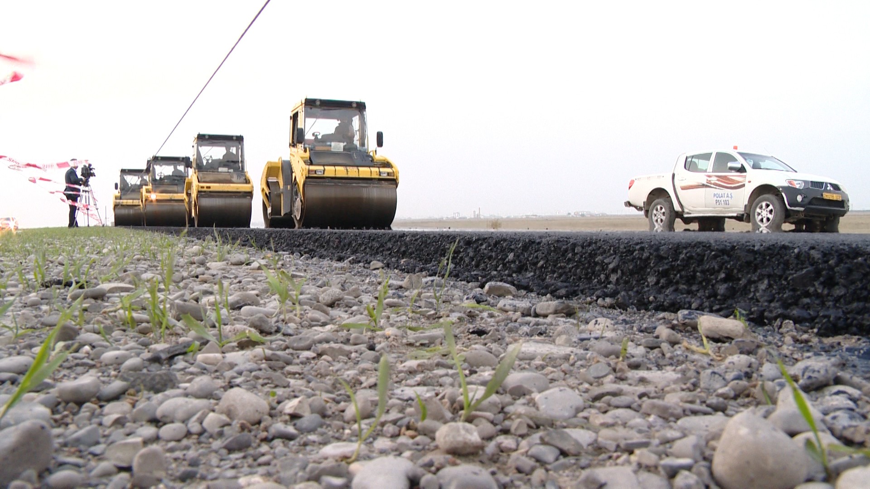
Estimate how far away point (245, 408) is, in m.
1.638
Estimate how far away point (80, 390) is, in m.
1.730
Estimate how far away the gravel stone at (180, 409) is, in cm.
164.2
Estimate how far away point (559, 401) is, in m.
1.709
